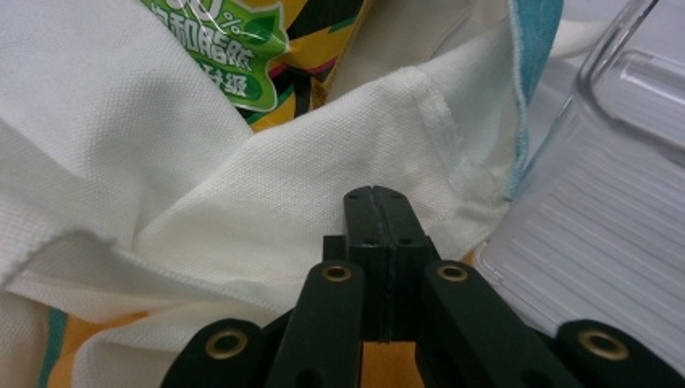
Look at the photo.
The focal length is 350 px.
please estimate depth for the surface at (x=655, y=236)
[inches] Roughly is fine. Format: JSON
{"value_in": 5}
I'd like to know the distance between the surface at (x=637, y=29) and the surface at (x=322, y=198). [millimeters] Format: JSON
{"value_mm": 202}
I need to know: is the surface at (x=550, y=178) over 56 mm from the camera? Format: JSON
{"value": true}
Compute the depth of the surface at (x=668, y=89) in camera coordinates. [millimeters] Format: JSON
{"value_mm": 163}
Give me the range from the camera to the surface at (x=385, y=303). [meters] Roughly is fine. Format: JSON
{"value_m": 0.08}
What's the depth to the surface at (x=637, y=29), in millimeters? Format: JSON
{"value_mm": 186}
